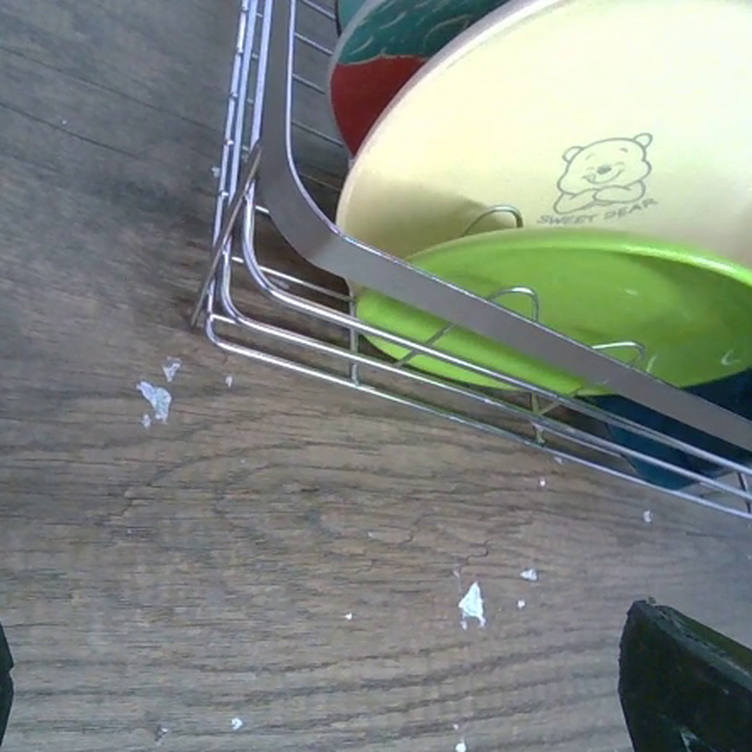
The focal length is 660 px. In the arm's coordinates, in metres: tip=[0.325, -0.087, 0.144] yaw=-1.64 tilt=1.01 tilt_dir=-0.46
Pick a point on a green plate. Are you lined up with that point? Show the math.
Green plate: at (704, 318)
Spot straight below the gripper: (82, 694)
Offset right in the image ≈ 0.155 m
Offset up in the image ≈ 0.112 m
Image right, in the arm's axes = (cos(yaw), sin(yaw)) = (cos(-1.64), sin(-1.64)) = (-0.069, -0.998)
Image up, in the arm's axes = (-sin(yaw), cos(yaw)) = (0.998, -0.069)
Move = offset right × image right + offset up × image up = 0.155 × (-0.069, -0.998) + 0.112 × (0.998, -0.069) = (0.101, -0.162) m
Target = tip + move = (0.325, -0.087) + (0.101, -0.162) = (0.426, -0.249) m
Distance to move = √(0.101² + (-0.162)²) = 0.191 m
Lined up (within 0.02 m)? 0.191 ≥ 0.02, so no
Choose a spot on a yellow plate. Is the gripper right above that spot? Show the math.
Yellow plate: at (663, 118)
Spot straight below the gripper: (82, 694)
Offset right in the image ≈ 0.132 m
Offset up in the image ≈ 0.177 m
Image right, in the arm's axes = (cos(yaw), sin(yaw)) = (cos(-1.64), sin(-1.64)) = (-0.069, -0.998)
Image up, in the arm's axes = (-sin(yaw), cos(yaw)) = (0.998, -0.069)
Move = offset right × image right + offset up × image up = 0.132 × (-0.069, -0.998) + 0.177 × (0.998, -0.069) = (0.168, -0.144) m
Target = tip + move = (0.325, -0.087) + (0.168, -0.144) = (0.493, -0.231) m
Distance to move = √(0.168² + (-0.144)²) = 0.221 m
Lined up (within 0.02 m)? 0.221 ≥ 0.02, so no
